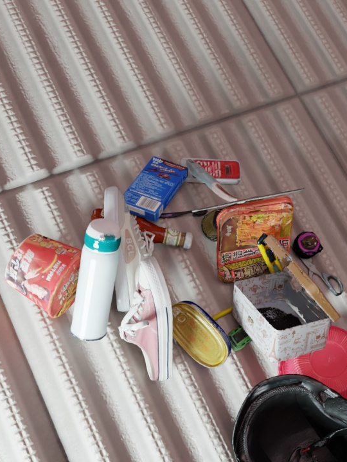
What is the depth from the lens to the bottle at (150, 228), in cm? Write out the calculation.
Edge pixels: (92, 212), (192, 244)
Actual size parallel to the image plane ~ 21.2 cm
Size in pixels = sqrt((192 - 92)**2 + (244 - 212)**2) = 105 px
Focal length ~ 590 px
Depth = focal length * actual size / size in pixels = 590 * 21.2 / 105 = 119.1 cm
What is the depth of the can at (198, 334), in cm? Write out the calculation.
Edge pixels: (172, 305), (225, 360)
Actual size parallel to the image plane ~ 14.8 cm
Size in pixels = sqrt((225 - 172)**2 + (360 - 305)**2) = 76 px
Depth = focal length * actual size / size in pixels = 590 * 14.8 / 76 = 114.9 cm
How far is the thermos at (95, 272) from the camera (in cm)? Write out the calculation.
Edge pixels: (104, 218), (86, 340)
Actual size parallel to the image plane ~ 22.5 cm
Size in pixels = sqrt((104 - 86)**2 + (340 - 218)**2) = 123 px
Depth = focal length * actual size / size in pixels = 590 * 22.5 / 123 = 107.9 cm
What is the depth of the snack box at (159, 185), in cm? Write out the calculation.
Edge pixels: (171, 162), (134, 215)
Actual size parallel to the image plane ~ 13.4 cm
Size in pixels = sqrt((171 - 134)**2 + (215 - 162)**2) = 65 px
Depth = focal length * actual size / size in pixels = 590 * 13.4 / 65 = 121.6 cm
